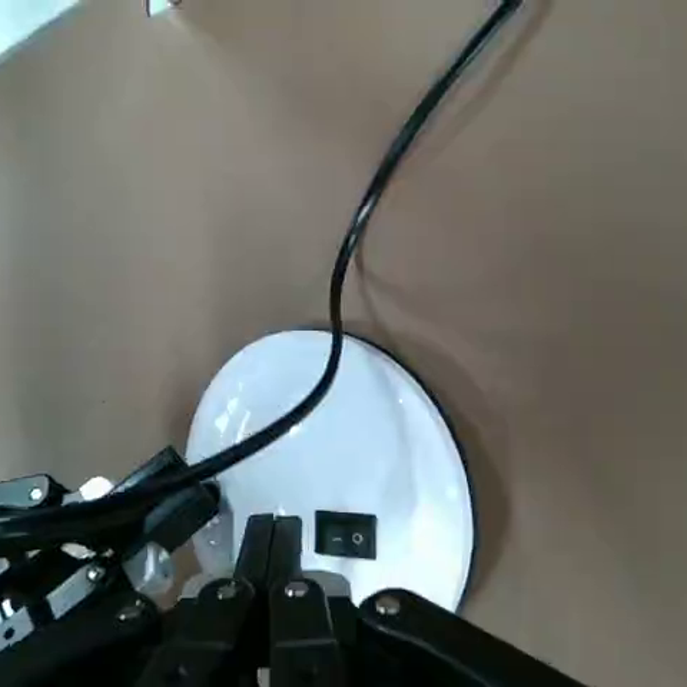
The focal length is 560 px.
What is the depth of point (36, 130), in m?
0.336
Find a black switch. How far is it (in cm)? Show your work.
Pixel: (349, 537)
Edge pixels: (316, 534), (376, 536)
Size in pixels = √((376 − 316)² + (536 − 534)²) = 60 px
Physical size ≈ 2.5 cm
Depth = focal length × physical size ÷ size in pixels = 560 × 2.5 ÷ 60 = 23.3 cm
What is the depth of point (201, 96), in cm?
26.7
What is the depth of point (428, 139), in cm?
21.0
